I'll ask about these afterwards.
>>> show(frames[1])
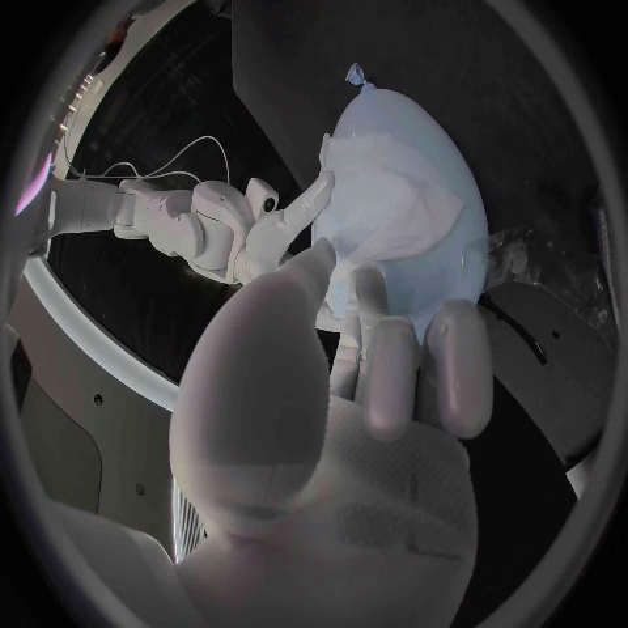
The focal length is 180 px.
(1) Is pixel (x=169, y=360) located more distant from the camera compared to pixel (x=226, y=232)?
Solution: Yep
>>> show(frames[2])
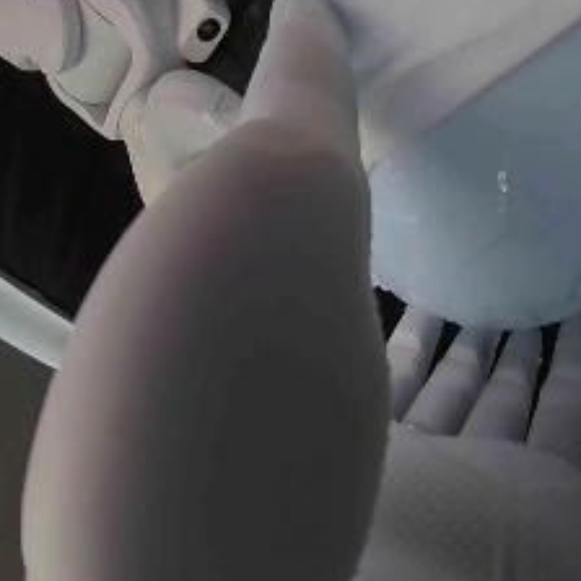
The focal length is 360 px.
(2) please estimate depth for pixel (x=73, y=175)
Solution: Roughly 42.4 inches
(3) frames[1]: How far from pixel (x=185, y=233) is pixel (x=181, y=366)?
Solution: Roughly 56.8 inches
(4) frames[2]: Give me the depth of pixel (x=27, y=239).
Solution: Roughly 47.2 inches
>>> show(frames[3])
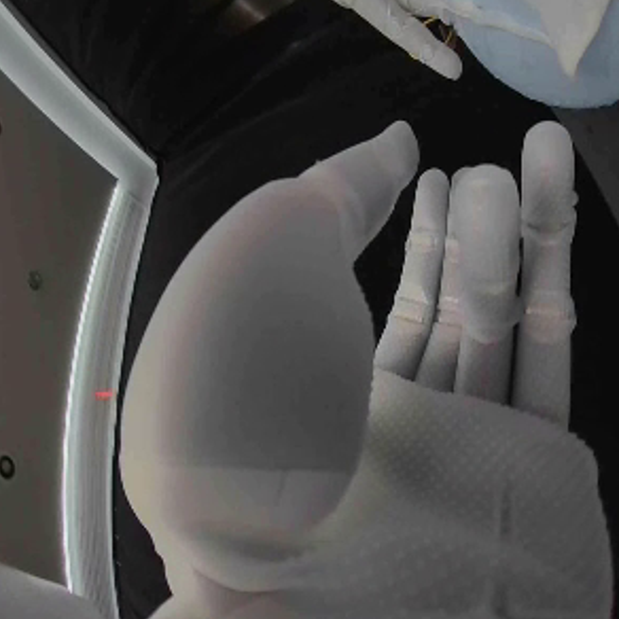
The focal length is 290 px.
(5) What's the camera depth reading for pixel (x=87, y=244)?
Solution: Roughly 44.1 inches
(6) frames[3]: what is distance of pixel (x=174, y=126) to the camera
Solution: Roughly 50.8 inches
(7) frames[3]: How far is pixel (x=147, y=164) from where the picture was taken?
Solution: Roughly 56.3 inches
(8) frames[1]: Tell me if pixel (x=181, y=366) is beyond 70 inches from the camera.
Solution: Nope
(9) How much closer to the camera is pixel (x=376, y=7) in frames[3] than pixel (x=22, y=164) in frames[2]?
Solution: 33.4 inches
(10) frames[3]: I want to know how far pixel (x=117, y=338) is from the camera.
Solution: Roughly 47.6 inches
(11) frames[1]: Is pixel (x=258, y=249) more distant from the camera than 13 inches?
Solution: Nope
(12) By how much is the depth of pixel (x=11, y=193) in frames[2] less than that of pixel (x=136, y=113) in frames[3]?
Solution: 6.4 inches
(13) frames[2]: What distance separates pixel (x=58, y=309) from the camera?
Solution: Roughly 57.7 inches
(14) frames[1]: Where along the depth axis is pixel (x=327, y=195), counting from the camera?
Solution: Roughly 5.4 inches
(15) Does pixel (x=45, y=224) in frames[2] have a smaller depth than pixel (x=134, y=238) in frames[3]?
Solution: Yep
